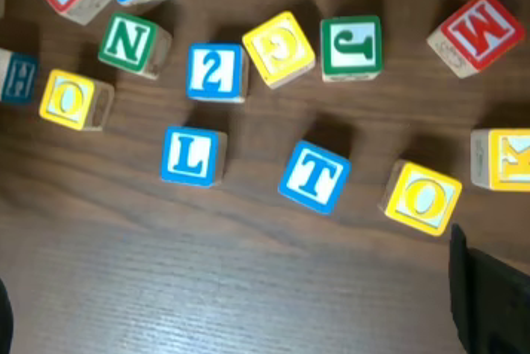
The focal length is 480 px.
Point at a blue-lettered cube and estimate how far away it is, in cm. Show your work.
Location: (318, 168)
Endpoints: (303, 204), (327, 151)
Apparent size = √((327 - 303)² + (204 - 151)²) = 58 px
True size ≈ 3.1 cm
Distance = focal length × true size / apparent size = 480 × 3.1 / 58 = 25.7 cm
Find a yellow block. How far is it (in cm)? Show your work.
Location: (70, 89)
Endpoints: (60, 124), (75, 74)
Apparent size = √((75 - 60)² + (124 - 74)²) = 52 px
True size ≈ 3.1 cm
Distance = focal length × true size / apparent size = 480 × 3.1 / 52 = 28.6 cm
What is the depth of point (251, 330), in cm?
28.9
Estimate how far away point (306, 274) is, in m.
0.28
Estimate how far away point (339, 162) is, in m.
0.25
